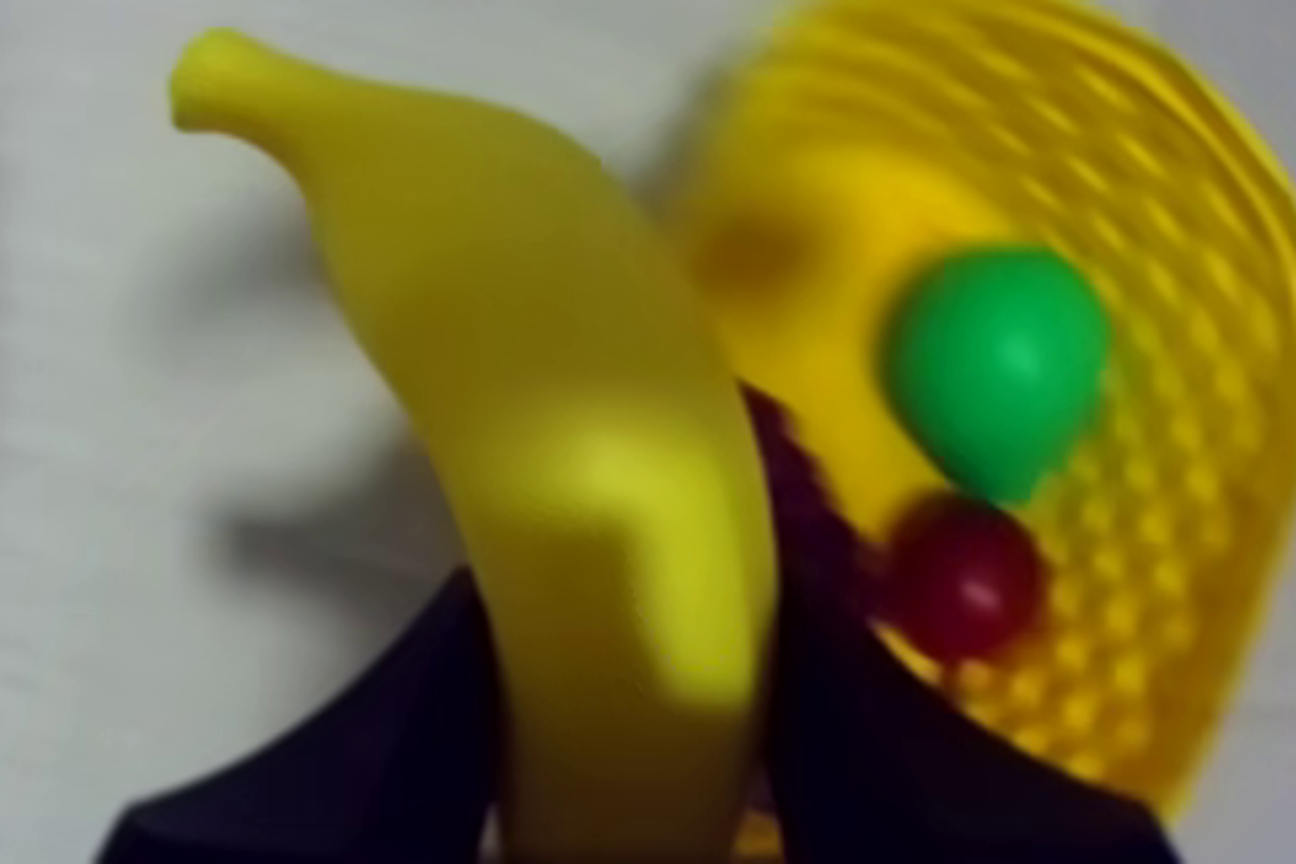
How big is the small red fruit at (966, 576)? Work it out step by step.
Real size: about 4.4 cm
Edges: (910, 643), (1014, 520)
Size in the image = sqrt((1014 - 910)^2 + (643 - 520)^2) = 161 px
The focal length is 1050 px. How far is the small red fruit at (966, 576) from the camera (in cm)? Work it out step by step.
Depth = focal length * real size / size in the image = 1050 * 4.4 / 161 = 28.7 cm
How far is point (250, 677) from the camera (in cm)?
26.5
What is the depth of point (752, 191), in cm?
29.9
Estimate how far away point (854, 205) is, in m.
0.31
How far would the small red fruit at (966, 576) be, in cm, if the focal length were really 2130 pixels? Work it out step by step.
Depth = focal length * real size / size in the image = 2130 * 4.4 / 161 = 58.2 cm
